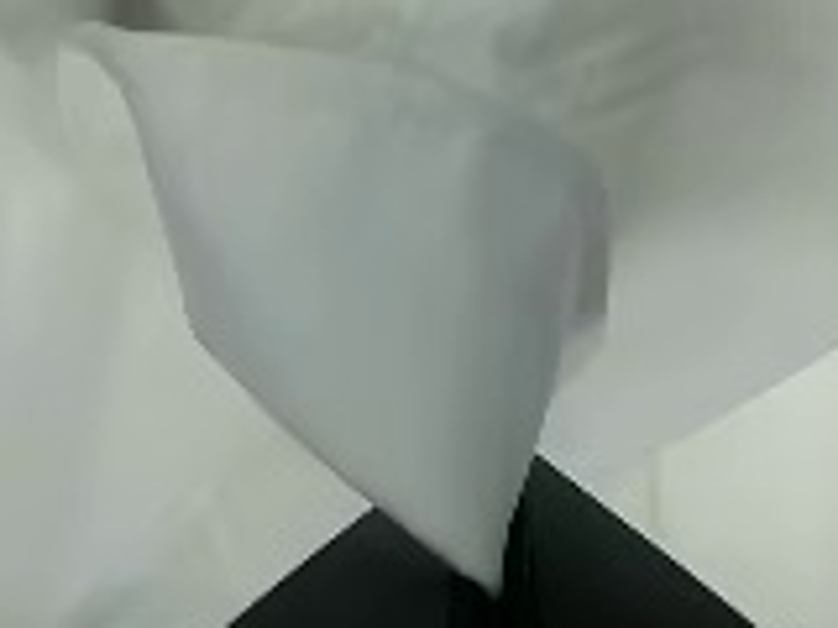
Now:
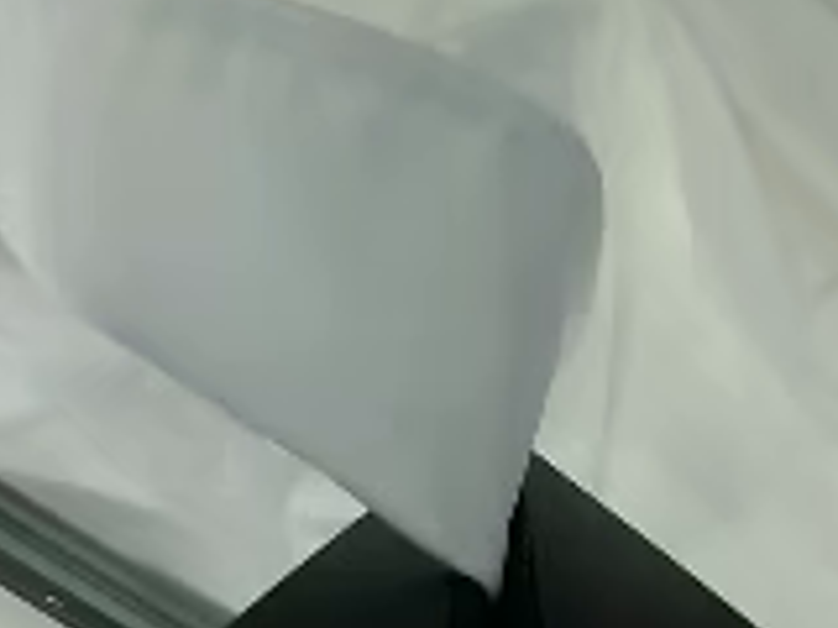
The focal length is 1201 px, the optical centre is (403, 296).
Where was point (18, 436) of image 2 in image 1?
[19, 578]
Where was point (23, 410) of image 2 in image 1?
[25, 548]
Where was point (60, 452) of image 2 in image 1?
[59, 588]
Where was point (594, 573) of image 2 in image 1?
on the gripper
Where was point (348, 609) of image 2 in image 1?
on the gripper
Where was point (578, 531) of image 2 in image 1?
on the gripper
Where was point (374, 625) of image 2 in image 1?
on the gripper
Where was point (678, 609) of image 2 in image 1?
on the gripper
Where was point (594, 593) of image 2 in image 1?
on the gripper
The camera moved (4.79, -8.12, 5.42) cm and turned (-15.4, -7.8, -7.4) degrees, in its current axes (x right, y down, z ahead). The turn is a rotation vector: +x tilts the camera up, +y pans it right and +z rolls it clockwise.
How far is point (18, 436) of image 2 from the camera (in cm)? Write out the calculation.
Same point in image 1: (19, 578)
Lens distortion: small
Without the rotation = (19, 578) rotated by (15.4, 7.8, 7.4) degrees = (188, 208)
Shift in y = 208 - 436 = -228 px
Pixels from centre = 208 - 296 = -88 px
Depth = (focal length × move down - pixels from centre × move ahead) / shift = (1201 × (-8.12) - (-88) × 5.42) / (-228) = (-9752.12 - (-476.96)) / (-228) = -9275.16 / (-228) = 40.7 cm
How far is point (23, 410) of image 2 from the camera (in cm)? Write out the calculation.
Same point in image 1: (25, 548)
Lens distortion: small
Without the rotation = (25, 548) rotated by (15.4, 7.8, 7.4) degrees = (196, 181)
Shift in y = 181 - 410 = -229 px
Pixels from centre = 181 - 296 = -115 px
Depth = (focal length × move down - pixels from centre × move ahead) / shift = (1201 × (-8.12) - (-115) × 5.42) / (-229) = (-9752.12 - (-623.3)) / (-229) = -9128.82 / (-229) = 39.9 cm
